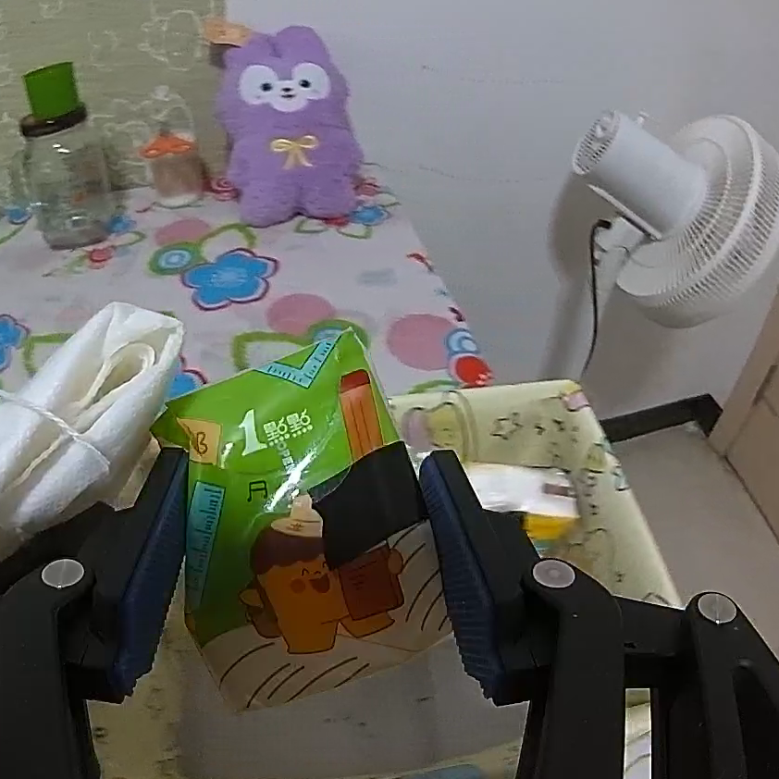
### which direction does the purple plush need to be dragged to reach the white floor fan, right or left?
right

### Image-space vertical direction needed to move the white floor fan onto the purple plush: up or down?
up

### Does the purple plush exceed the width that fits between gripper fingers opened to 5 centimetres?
Yes

